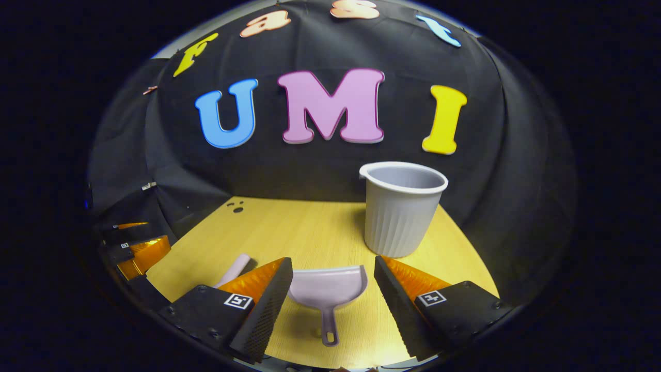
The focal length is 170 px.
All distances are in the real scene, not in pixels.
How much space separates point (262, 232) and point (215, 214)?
0.208 metres

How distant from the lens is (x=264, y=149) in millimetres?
409

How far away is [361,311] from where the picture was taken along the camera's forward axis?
0.169 m

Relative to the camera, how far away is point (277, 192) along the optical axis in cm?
48.6

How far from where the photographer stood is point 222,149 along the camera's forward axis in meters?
0.413

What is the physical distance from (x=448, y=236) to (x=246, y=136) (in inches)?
23.03

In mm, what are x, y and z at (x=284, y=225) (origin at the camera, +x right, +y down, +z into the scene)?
(-114, 97, 380)

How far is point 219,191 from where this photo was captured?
0.512 m

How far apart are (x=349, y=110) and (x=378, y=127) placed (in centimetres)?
8.1

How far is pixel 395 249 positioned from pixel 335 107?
1.173ft

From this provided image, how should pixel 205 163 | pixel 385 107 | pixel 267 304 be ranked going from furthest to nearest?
1. pixel 205 163
2. pixel 385 107
3. pixel 267 304

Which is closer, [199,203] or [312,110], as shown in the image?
[312,110]

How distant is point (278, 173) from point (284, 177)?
0.023 metres

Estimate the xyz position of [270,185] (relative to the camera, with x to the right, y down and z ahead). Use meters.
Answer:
(-0.185, -0.015, 0.475)

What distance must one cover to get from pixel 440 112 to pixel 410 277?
41.6 centimetres

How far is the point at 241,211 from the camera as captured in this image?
1.429 ft

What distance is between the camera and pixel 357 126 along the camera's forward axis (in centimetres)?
35.7

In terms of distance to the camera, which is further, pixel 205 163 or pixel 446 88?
pixel 205 163

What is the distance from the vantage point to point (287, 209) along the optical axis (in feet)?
1.480

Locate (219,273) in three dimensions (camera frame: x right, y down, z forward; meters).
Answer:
(-0.213, 0.179, 0.222)

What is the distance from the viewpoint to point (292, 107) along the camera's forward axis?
342 millimetres

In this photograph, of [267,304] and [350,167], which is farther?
[350,167]

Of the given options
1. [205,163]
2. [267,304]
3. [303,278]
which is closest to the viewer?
[267,304]
